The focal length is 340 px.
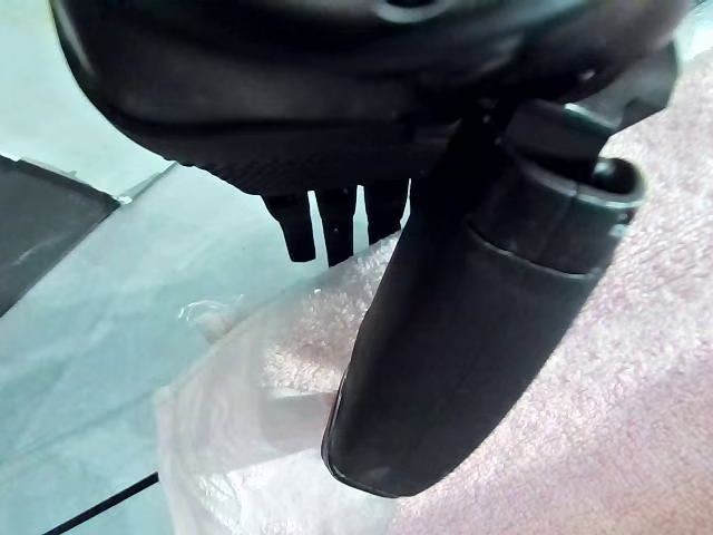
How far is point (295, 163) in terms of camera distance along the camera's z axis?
0.223ft

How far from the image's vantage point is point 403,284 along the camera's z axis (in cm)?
6.6

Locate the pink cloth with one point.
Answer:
(624, 368)

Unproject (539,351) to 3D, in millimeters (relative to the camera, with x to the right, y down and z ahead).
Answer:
(32, 13, 63)

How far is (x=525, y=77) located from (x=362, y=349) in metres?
0.059

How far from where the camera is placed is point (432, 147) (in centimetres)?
6.2

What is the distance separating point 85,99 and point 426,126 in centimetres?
25.7

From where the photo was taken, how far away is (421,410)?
7.2 cm

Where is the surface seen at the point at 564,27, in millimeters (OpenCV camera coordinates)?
(25, -33, 43)

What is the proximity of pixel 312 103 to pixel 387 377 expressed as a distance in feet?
0.177

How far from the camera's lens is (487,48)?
4.5cm

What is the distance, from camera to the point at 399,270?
0.067 metres

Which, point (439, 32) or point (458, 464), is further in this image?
point (458, 464)

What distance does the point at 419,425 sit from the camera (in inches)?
2.94

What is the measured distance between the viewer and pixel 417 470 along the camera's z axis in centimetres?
8.3

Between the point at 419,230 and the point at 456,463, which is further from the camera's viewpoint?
the point at 456,463

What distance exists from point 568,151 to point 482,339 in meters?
0.033
